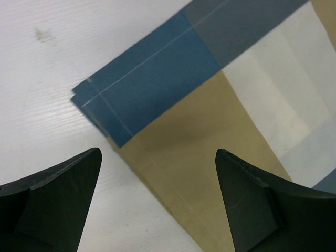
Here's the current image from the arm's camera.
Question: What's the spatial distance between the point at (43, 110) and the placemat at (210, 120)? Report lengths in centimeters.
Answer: 18.2 cm.

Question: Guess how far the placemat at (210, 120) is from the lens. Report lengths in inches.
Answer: 9.3 in.

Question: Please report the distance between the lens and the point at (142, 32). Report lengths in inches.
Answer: 8.5 in.

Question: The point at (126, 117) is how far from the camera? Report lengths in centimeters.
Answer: 22.5 cm.

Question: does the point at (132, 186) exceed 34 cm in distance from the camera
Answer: No.

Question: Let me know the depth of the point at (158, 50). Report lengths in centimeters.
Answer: 22.1 cm.

